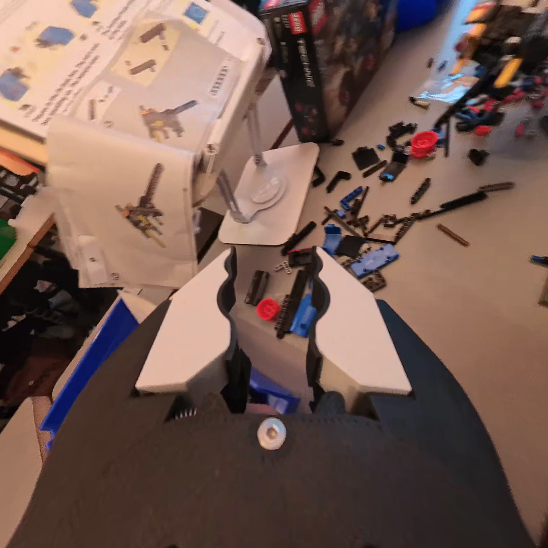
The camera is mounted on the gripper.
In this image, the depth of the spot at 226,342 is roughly 2.9in.
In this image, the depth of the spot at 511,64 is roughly 5.8in.
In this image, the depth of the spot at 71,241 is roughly 9.6in.
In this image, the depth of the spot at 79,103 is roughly 9.0in.
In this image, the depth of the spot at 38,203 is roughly 55.2in.
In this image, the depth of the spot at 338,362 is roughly 2.7in.
